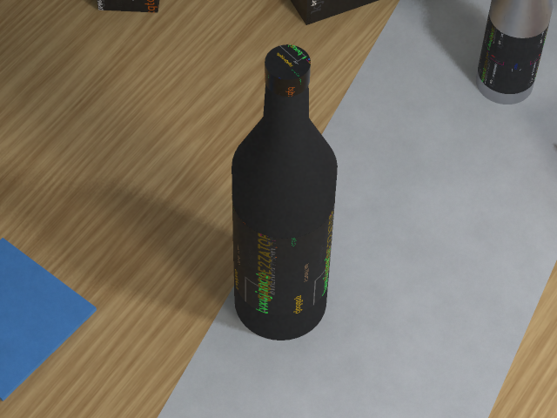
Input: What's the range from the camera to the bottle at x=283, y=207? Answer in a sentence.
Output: Measured from the camera, the bottle at x=283, y=207 is 100.5cm away.
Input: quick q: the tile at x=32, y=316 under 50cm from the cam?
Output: no
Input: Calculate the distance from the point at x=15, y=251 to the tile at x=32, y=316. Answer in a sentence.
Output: A straight line from the point at x=15, y=251 to the tile at x=32, y=316 would be 6.6cm long.
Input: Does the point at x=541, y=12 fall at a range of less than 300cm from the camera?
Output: yes
